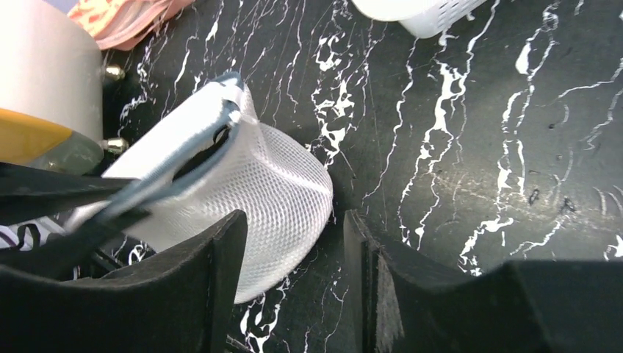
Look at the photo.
Would a move to the left bring the gripper in line with the laundry bag at column 206, row 174? True or false?
Answer:
True.
What's the remaining forward stroke to the laundry bag at column 206, row 174 (cm)? Tell me briefly.
Answer:
Roughly 4.1 cm ahead of the tips.
